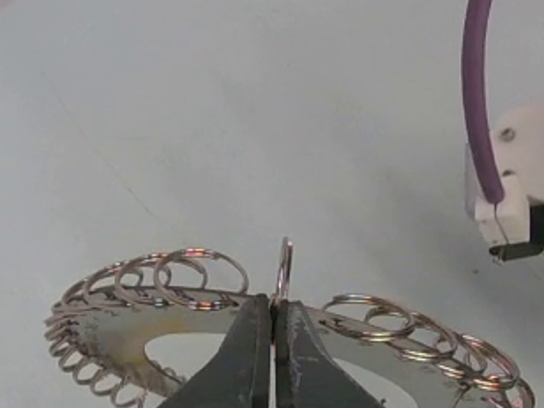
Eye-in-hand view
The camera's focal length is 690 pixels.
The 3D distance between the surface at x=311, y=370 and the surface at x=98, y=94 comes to 0.50 m.
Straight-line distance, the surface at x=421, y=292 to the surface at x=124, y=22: 0.35 m.
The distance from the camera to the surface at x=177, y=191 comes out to 0.51 m.
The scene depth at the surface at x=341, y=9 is 0.57 m.
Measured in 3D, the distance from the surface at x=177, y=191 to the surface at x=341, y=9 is 0.20 m.
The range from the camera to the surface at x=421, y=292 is 0.43 m.
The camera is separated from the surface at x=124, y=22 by 0.60 m.
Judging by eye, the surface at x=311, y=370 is 0.10 m from the camera.
